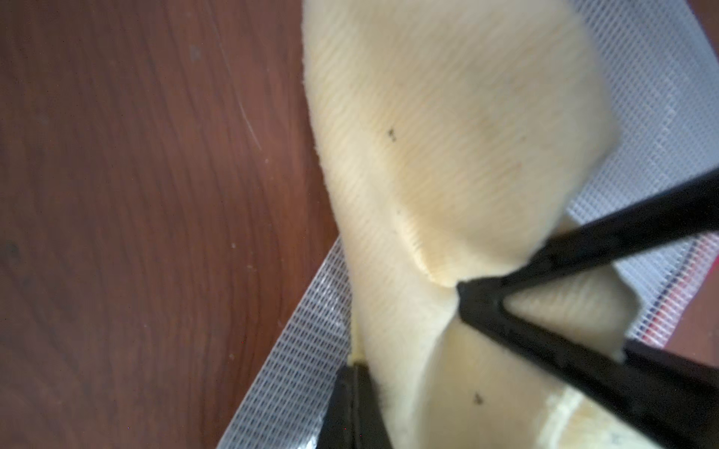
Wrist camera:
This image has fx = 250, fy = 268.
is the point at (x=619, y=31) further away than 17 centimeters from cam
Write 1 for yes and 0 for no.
0
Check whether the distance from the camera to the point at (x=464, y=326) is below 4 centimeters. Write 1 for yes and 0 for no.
0
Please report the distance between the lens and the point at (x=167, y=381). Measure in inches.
3.3 inches.
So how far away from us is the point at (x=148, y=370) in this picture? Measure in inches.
3.2 inches.
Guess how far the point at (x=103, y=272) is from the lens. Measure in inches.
3.0 inches.
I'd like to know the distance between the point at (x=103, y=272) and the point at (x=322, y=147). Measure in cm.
7.5 centimeters.
